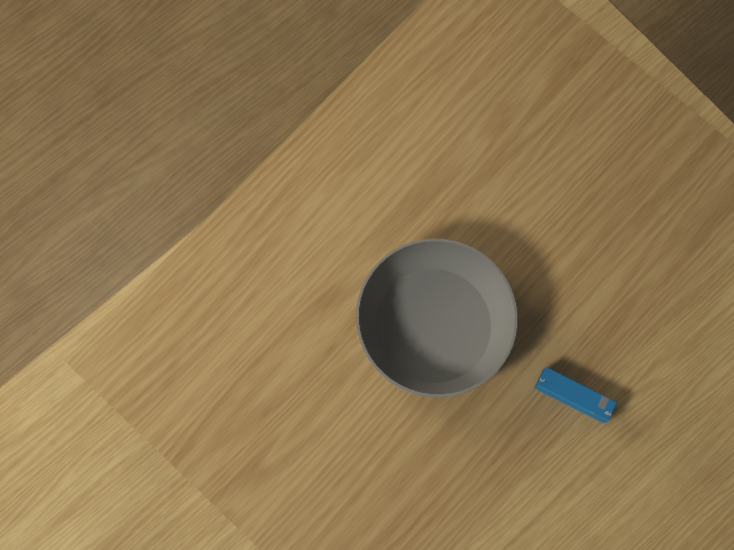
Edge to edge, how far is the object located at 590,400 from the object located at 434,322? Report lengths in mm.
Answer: 37
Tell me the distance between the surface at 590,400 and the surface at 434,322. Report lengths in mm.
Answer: 150
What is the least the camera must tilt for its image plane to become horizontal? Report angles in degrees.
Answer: 14
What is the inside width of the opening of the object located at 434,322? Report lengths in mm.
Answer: 132
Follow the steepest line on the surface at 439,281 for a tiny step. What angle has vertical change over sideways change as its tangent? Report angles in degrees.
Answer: 0
